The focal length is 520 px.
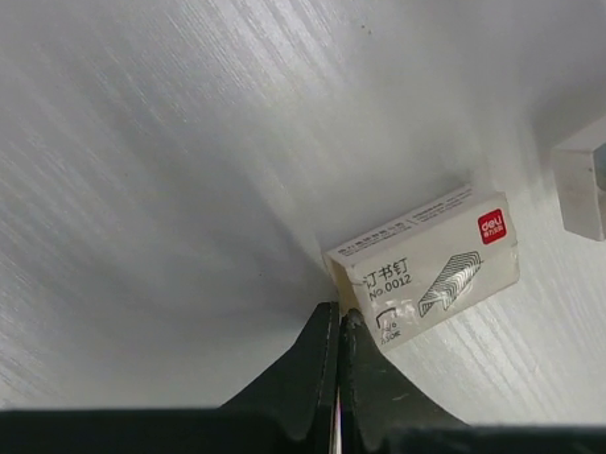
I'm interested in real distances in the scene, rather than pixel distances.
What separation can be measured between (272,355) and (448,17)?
10.5 centimetres

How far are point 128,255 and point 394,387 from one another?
7.2 centimetres

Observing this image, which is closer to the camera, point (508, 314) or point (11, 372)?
point (11, 372)

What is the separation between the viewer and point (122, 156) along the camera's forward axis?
0.390 ft

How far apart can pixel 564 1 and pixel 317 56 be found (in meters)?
0.082

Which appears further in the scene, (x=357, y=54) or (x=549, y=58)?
(x=549, y=58)

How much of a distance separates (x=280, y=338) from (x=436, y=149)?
0.071 metres

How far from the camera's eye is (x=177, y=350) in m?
0.136

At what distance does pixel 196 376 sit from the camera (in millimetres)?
140

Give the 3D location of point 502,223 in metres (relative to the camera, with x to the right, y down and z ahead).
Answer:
(0.055, -0.001, 0.139)

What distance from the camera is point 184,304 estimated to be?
134mm

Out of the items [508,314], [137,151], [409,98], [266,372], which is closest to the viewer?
[266,372]

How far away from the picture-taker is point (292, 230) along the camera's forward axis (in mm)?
139

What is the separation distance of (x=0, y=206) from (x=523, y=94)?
0.143m

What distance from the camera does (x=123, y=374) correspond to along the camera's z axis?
13.2 cm

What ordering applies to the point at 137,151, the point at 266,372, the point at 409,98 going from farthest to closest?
the point at 409,98, the point at 137,151, the point at 266,372

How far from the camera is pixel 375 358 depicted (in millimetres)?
101

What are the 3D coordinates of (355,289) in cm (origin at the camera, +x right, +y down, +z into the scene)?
(1.3, 1.6, 12.8)

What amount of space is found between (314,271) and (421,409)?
71mm

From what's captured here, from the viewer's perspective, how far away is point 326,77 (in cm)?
13.2

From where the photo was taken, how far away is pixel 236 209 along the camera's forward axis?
132 millimetres

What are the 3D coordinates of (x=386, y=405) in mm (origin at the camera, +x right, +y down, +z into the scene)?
(13, 27, 77)
